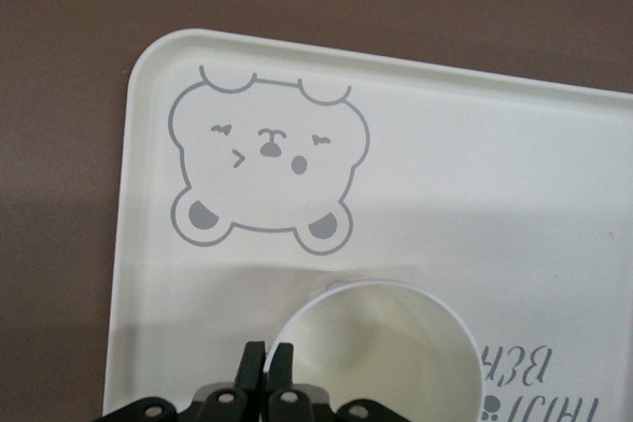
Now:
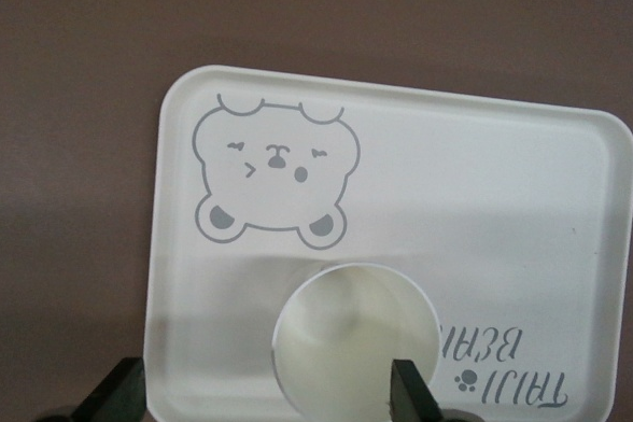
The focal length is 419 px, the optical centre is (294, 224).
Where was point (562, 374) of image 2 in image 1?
[596, 399]
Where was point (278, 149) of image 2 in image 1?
[272, 134]
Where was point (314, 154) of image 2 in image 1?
[316, 141]
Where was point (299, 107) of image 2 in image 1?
[298, 84]
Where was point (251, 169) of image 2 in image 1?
[239, 158]
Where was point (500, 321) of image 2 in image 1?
[527, 339]
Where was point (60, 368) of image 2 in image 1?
[2, 399]
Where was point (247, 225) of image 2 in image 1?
[233, 225]
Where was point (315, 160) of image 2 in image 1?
[317, 149]
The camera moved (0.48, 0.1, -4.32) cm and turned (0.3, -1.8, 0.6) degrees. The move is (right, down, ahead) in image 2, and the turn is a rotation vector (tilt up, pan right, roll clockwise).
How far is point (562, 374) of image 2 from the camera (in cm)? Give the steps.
Match in image 1: (596, 399)
Lens distortion: small
With the camera's turn undone = (596, 399) rotated by (-0.3, 1.8, -0.6) degrees = (619, 402)
Shift in x = 619 - 562 = 57 px
Pixels from centre = 619 - 294 = 325 px
Depth = (focal length * move right - pixels from centre * move ahead) / shift = (419 * 0.48 - 325 * (-4.32)) / 57 = (201.12 - (-1404)) / 57 = 1605.12 / 57 = 28.2 cm
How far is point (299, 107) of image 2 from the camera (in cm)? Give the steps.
Match in image 1: (298, 84)
Lens distortion: small
With the camera's turn undone = (298, 84) rotated by (-0.3, 1.8, -0.6) degrees = (310, 86)
Shift in y = 86 - 107 = -21 px
Pixels from centre = 86 - 224 = -138 px
Depth = (focal length * move down - pixels from centre * move ahead) / shift = (419 * 0.1 - (-138) * (-4.32)) / (-21) = (41.9 - 596.16) / (-21) = -554.26 / (-21) = 26.4 cm
